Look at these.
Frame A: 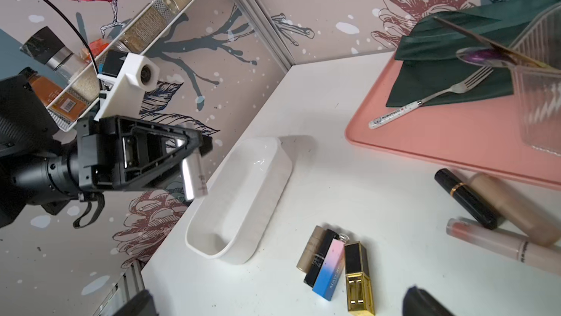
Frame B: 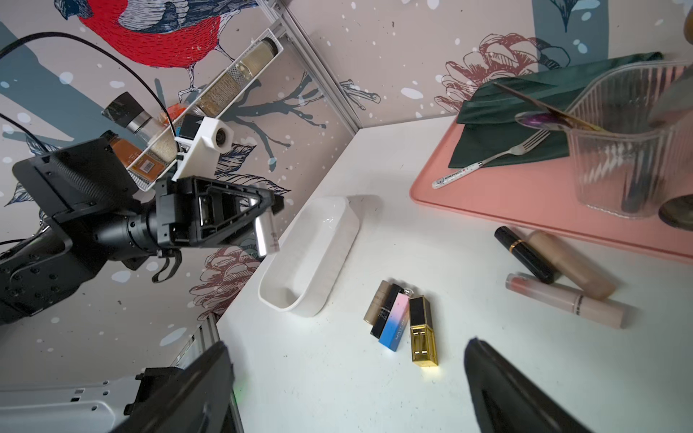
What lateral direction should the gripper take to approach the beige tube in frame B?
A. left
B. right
B.
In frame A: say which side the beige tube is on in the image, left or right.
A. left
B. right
B.
